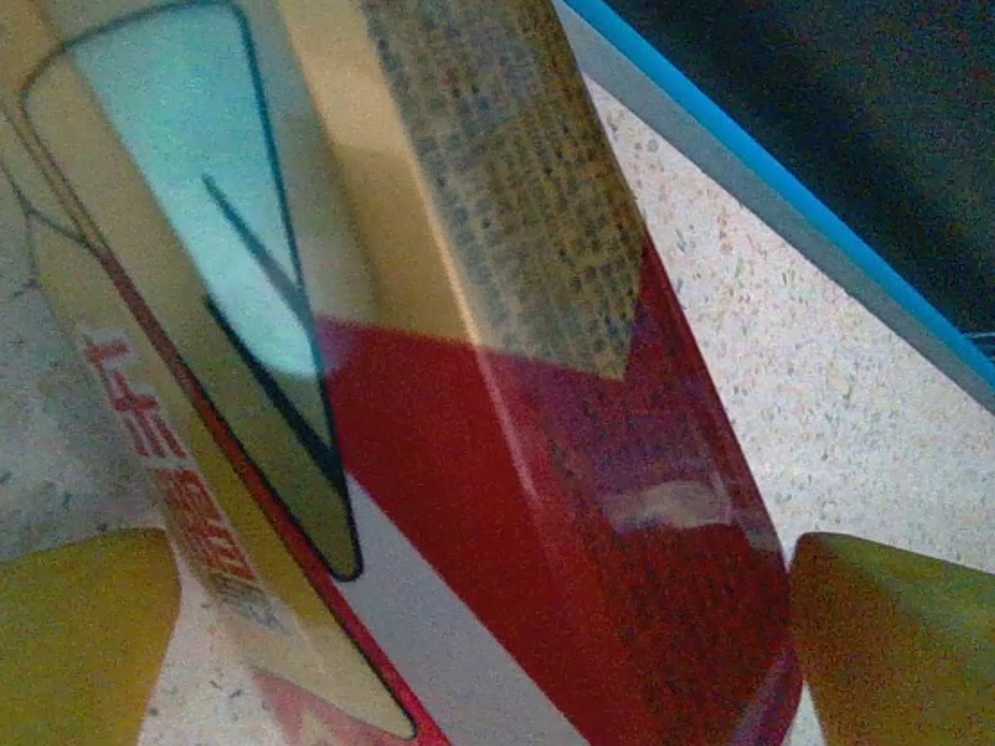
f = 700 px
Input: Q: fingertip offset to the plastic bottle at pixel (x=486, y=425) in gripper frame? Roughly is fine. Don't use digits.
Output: Right zero centimetres, up four centimetres, back two centimetres.
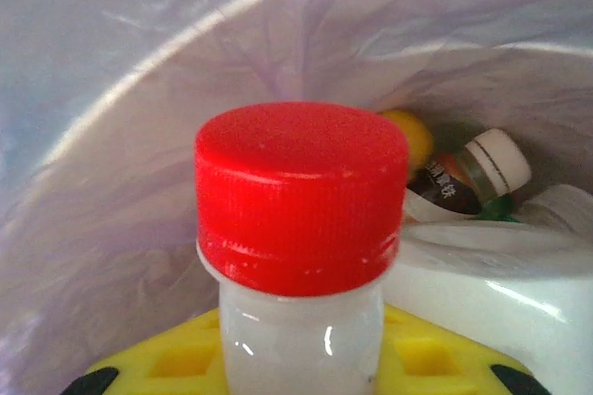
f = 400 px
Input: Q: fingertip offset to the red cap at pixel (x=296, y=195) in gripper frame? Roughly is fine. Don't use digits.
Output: Left zero centimetres, up five centimetres, back three centimetres.
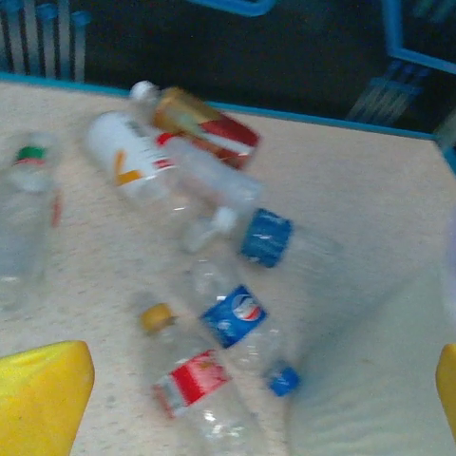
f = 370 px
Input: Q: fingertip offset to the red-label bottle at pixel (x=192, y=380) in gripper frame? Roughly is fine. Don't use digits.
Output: Left six centimetres, down eighteen centimetres, forward fourteen centimetres.
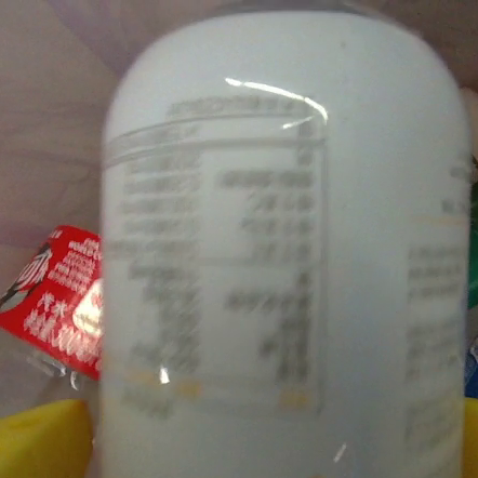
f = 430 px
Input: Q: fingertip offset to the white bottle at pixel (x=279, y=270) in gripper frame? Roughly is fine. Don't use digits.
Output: Right zero centimetres, up five centimetres, back two centimetres.
